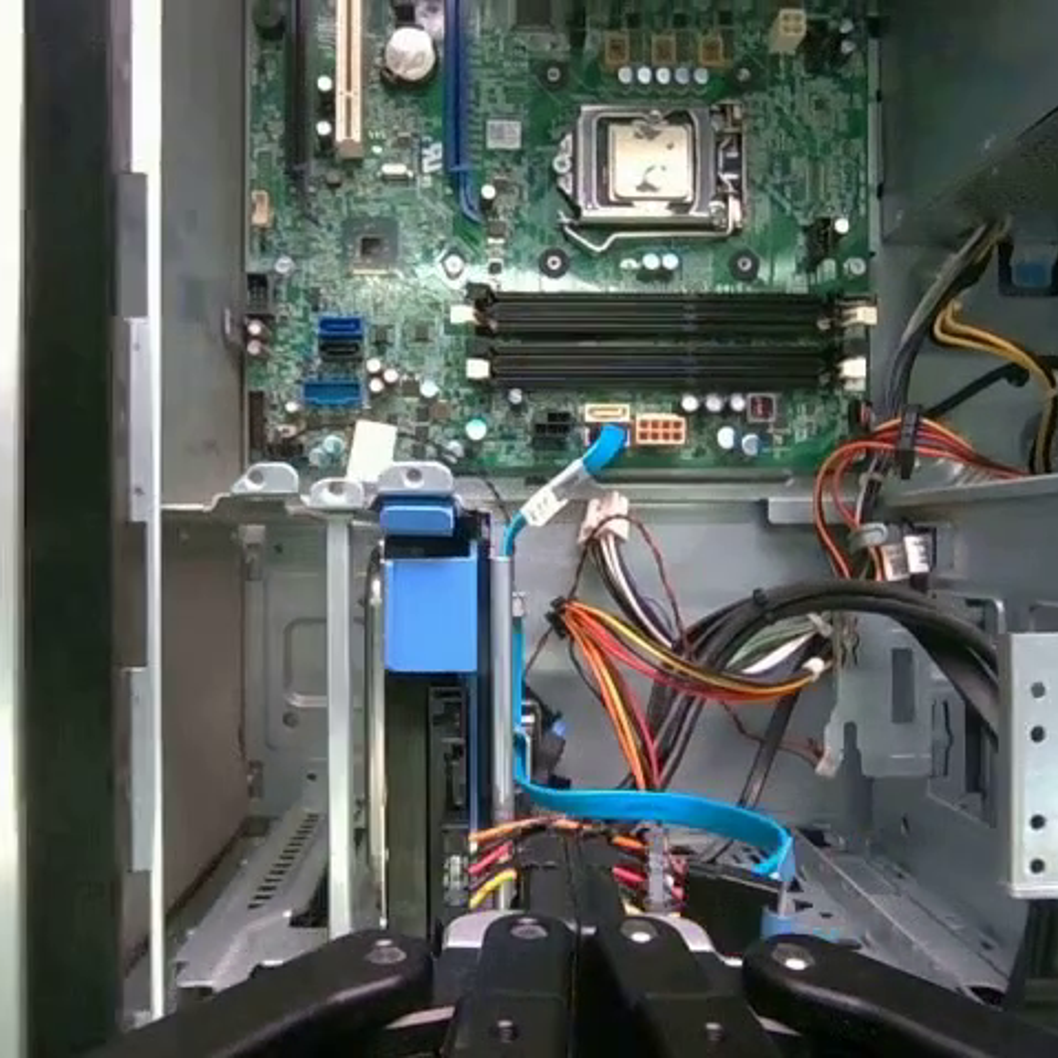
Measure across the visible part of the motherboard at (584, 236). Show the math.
True size: about 24.9 cm
Edge pixels: (248, 236), (869, 236)
Size in pixels = 869 - 248 = 621 px
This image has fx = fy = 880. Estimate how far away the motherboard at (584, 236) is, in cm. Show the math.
Distance = focal length * true size / size in pixels = 880 * 24.9 / 621 = 35.3 cm
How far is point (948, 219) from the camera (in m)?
0.332
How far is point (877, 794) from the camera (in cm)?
34.6
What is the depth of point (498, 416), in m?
0.346
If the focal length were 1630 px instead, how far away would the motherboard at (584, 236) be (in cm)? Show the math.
Distance = focal length * true size / size in pixels = 1630 * 24.9 / 621 = 65.4 cm
